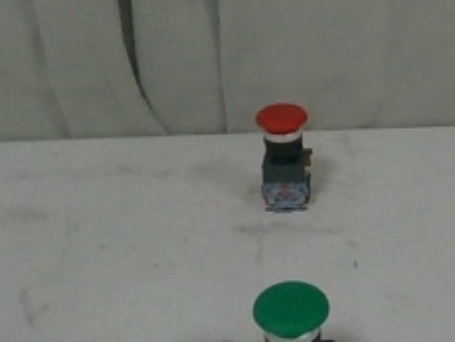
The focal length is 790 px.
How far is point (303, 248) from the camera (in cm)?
56.5
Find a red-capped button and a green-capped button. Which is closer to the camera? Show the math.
Red-capped button: pixel (279, 117), depth ≈ 58.0 cm
Green-capped button: pixel (289, 309), depth ≈ 39.2 cm
Compare the depths: 39.2 < 58.0
Closer: green-capped button
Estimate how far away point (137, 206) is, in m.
0.618
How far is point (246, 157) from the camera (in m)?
0.681
